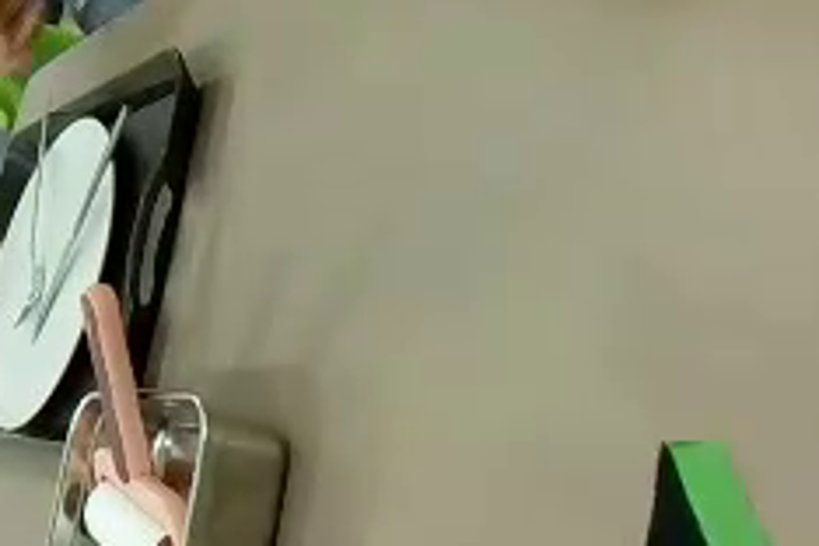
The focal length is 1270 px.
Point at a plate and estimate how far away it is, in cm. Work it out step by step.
Pixel: (26, 362)
Edges: (4, 430), (89, 119)
Apparent span = sqrt((89 - 4)^2 + (430 - 119)^2) = 322 px
Physical span: about 25.8 cm
Distance from the camera = focal length * physical span / apparent span = 1270 * 25.8 / 322 = 101.8 cm
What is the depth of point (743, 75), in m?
0.456
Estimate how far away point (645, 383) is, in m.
0.449
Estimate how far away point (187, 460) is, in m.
0.684
